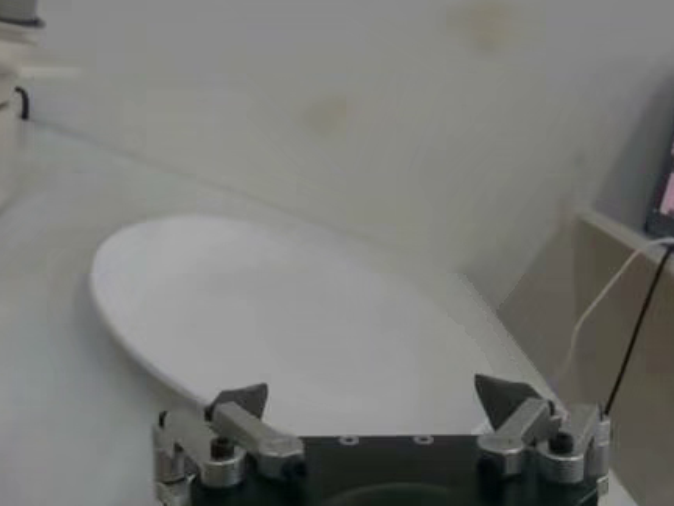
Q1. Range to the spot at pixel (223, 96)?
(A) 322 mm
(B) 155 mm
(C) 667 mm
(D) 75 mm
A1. C

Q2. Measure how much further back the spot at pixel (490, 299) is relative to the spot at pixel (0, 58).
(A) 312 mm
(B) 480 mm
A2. B

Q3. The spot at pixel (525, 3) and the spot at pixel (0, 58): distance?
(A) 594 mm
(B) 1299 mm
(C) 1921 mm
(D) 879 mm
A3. A

